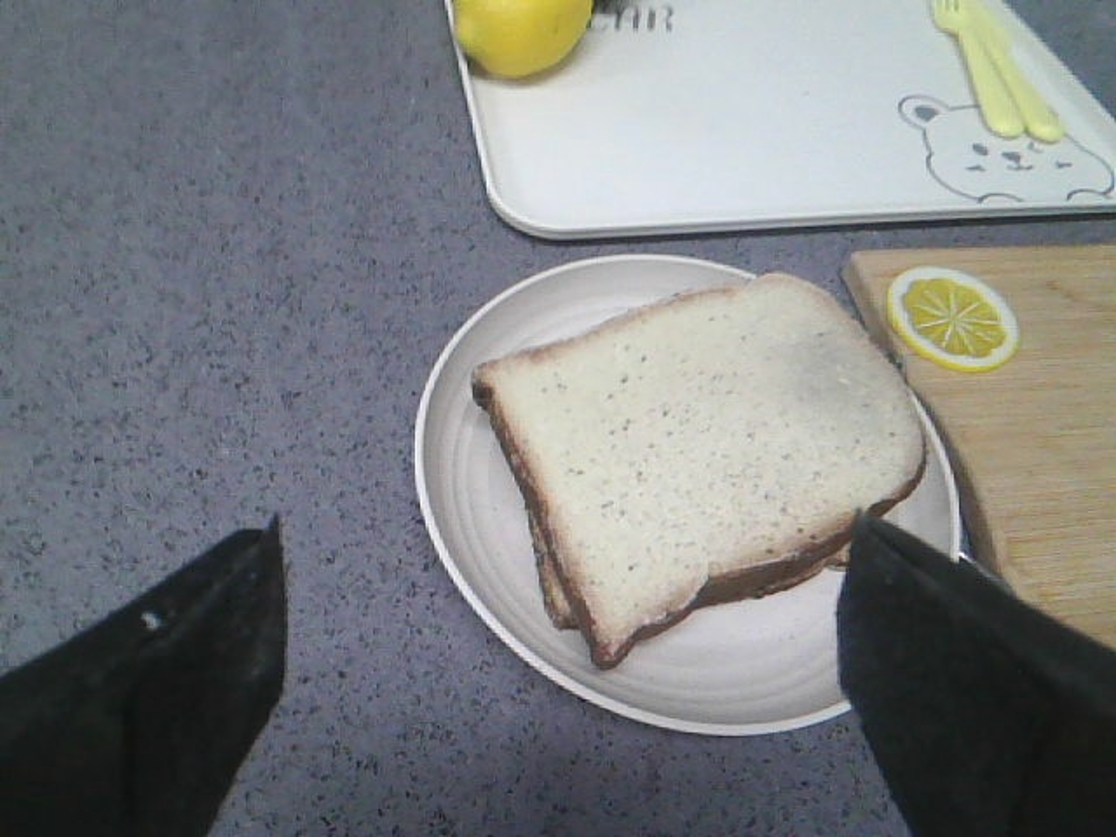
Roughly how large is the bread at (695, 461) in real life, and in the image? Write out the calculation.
True size ≈ 14.1 cm
Endpoints: (531, 520), (906, 387)
Size in the image = √((906 − 531)² + (520 − 387)²) = 398 px
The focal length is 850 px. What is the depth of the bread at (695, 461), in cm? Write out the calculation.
Distance = focal length × true size / size in the image = 850 × 14.1 / 398 = 30.1 cm
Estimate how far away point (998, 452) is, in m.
0.342
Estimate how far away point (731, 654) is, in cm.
29.3
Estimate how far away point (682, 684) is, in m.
0.281
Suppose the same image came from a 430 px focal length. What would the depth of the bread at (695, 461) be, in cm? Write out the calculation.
Distance = focal length × true size / size in the image = 430 × 14.1 / 398 = 15.2 cm
